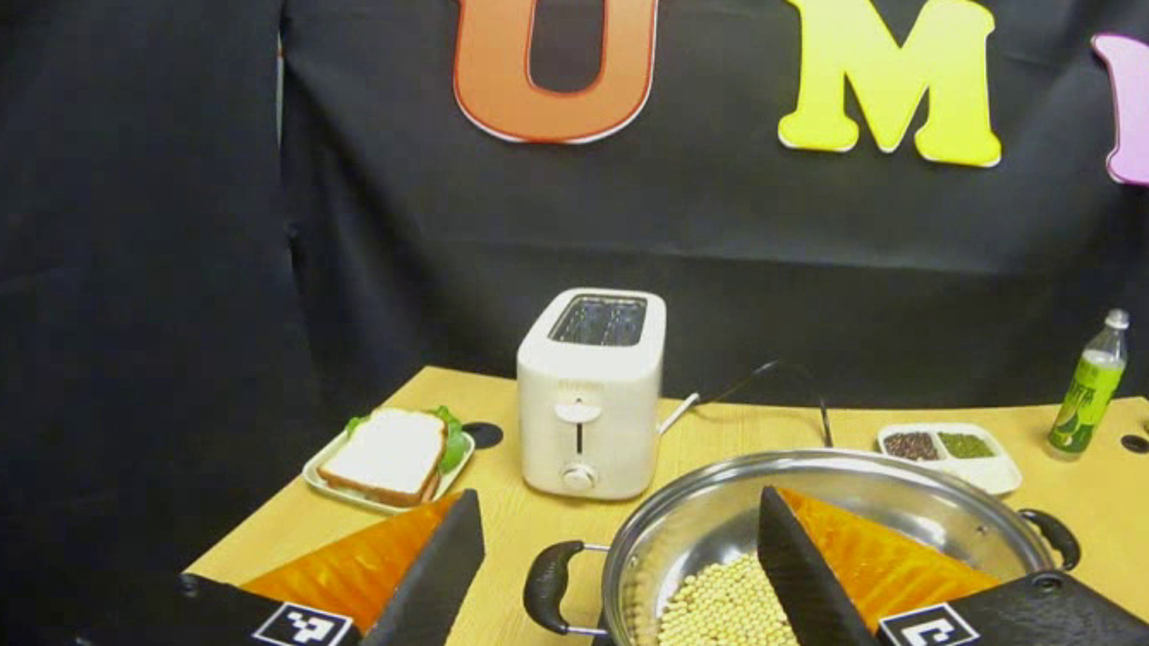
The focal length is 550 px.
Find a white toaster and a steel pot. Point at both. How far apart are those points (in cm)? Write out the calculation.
White toaster: at (589, 389), depth ≈ 39.3 cm
Steel pot: at (684, 530), depth ≈ 28.4 cm
Offset in the image plane ≈ 9.4 cm
Depth offset = 39.3 - 28.4 = 10.9 cm
Straight-line distance = sqrt(offset in the image plane^2 + depth offset^2) = sqrt(9.4^2 + 10.9^2) = 14.4 cm
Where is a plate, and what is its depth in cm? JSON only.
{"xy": [337, 480], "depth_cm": 35.6}
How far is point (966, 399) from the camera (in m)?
0.698
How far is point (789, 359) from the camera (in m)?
0.694
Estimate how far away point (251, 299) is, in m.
0.594
